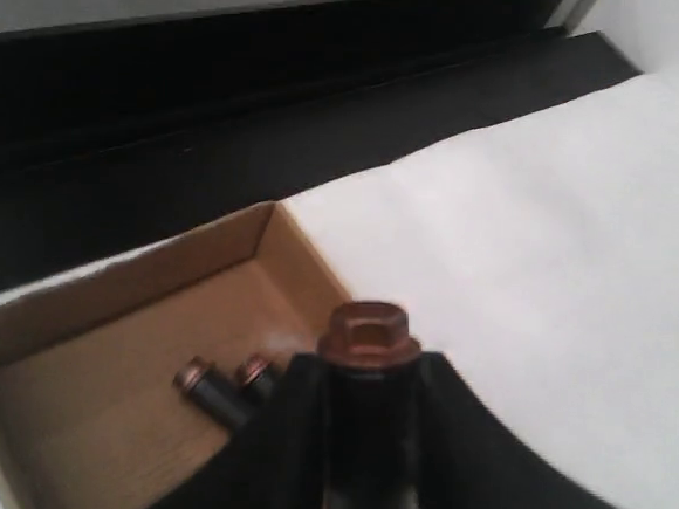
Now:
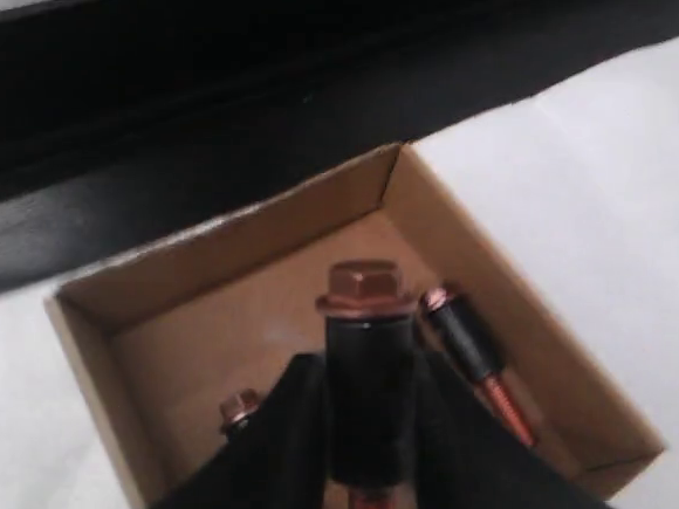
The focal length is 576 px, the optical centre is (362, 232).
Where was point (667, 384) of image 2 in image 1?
hidden
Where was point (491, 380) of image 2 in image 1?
hidden
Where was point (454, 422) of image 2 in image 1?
on the gripper
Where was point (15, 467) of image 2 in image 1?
out of view
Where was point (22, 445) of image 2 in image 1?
out of view
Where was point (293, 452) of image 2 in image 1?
on the gripper
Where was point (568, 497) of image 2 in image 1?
on the gripper
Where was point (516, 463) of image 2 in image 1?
on the gripper
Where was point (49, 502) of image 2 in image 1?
out of view
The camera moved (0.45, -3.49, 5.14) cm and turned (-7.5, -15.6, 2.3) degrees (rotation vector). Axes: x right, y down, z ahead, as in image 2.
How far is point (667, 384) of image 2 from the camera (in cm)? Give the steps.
Same point in image 1: hidden, so can't triangulate
Depth by eye ≈ 26.6 cm
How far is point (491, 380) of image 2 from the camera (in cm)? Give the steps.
Same point in image 1: hidden, so can't triangulate
Depth by eye ≈ 24.9 cm
